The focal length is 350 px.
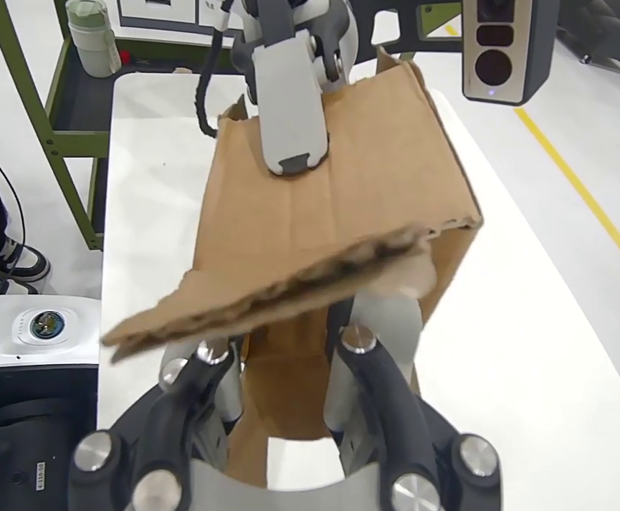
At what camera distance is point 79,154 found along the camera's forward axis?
23.51 inches

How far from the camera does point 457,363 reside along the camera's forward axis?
1.263ft

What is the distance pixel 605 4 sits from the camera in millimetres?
2946

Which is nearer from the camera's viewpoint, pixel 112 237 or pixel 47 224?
pixel 112 237

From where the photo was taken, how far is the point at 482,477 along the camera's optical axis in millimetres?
63

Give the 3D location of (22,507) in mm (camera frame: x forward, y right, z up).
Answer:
(447, -427, -374)

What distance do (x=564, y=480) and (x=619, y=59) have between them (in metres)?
4.555

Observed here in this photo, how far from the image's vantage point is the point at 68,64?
2.239ft

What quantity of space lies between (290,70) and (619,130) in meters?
3.536

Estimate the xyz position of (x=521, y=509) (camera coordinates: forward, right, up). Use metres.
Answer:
(0.318, 0.207, -0.249)

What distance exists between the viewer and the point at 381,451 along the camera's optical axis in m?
0.066

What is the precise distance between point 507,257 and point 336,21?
0.437m

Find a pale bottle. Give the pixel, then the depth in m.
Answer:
[89, 38], 0.648 m

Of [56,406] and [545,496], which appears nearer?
[545,496]

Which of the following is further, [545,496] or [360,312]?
[545,496]

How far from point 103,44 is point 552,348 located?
95.1cm

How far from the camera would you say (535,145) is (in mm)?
2110

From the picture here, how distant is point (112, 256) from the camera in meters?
0.361
